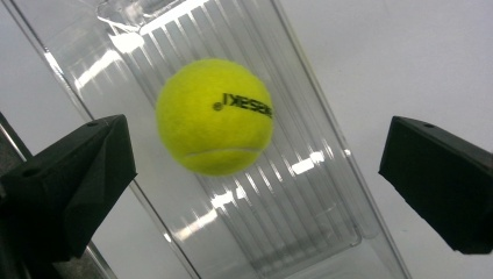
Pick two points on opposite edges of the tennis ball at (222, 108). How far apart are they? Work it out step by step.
Actual size ≈ 5.9 cm
Endpoints: (174, 158), (254, 77)
Size in pixels = √((254 - 174)² + (158 - 77)²) = 114 px
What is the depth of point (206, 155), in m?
0.122
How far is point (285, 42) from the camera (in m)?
0.173
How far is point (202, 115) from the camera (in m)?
0.115
